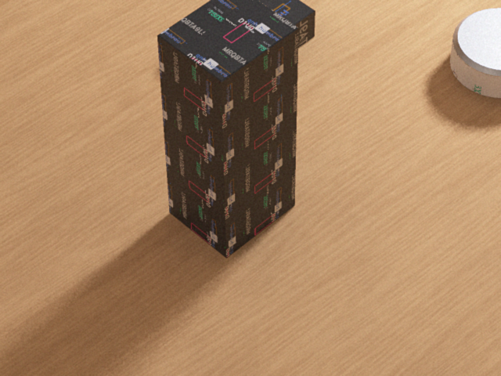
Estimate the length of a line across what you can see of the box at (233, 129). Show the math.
Physical size ≈ 10.2 cm
Endpoints: (163, 129), (296, 129)
Apparent size = 296 - 163 = 133 px
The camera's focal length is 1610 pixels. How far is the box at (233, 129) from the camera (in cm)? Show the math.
Distance from the camera = focal length × physical size / apparent size = 1610 × 10.2 / 133 = 123.5 cm
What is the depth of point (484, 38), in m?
1.40
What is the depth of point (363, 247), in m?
1.29
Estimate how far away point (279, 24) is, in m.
1.17
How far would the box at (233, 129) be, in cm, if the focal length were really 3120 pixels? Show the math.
Distance from the camera = focal length × physical size / apparent size = 3120 × 10.2 / 133 = 239.3 cm
